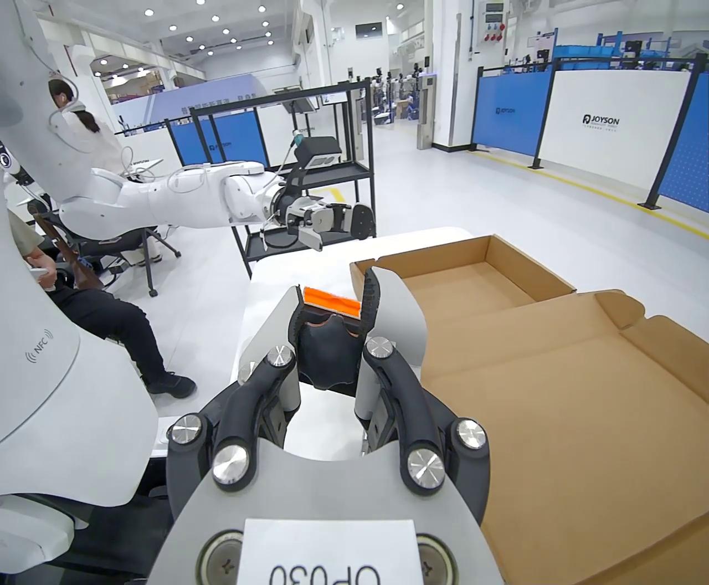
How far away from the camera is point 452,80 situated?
2.89 m

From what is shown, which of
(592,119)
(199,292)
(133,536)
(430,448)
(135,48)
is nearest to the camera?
(430,448)

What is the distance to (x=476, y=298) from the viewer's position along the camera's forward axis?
1.661 ft

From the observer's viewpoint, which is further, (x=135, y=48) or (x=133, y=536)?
(x=135, y=48)

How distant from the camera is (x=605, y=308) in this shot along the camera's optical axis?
359mm

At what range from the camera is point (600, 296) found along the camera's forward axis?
36.6 cm

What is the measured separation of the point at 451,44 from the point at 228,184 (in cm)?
362.3

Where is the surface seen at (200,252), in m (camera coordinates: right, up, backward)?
(-1.203, 0.234, -2.265)

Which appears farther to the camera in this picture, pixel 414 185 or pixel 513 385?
pixel 414 185

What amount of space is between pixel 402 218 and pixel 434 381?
2107 millimetres

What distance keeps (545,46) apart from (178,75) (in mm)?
5658

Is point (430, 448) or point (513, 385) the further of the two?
point (513, 385)

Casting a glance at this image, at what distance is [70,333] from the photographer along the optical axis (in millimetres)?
289

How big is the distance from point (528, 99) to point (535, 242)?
215.1 centimetres

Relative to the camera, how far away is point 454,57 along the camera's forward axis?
2755 millimetres

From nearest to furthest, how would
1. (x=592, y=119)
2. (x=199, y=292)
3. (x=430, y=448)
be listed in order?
(x=430, y=448) → (x=199, y=292) → (x=592, y=119)

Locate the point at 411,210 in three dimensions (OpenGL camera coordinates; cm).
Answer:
(63.2, 62.5, -238.1)

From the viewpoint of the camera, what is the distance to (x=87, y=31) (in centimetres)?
319.2

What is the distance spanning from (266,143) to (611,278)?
3789 mm

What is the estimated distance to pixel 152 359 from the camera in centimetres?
106.7

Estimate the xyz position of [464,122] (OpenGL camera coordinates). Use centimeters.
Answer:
(154.4, 195.5, -318.2)

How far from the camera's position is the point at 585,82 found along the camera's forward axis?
2182 mm

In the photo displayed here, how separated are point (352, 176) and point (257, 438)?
1.33m
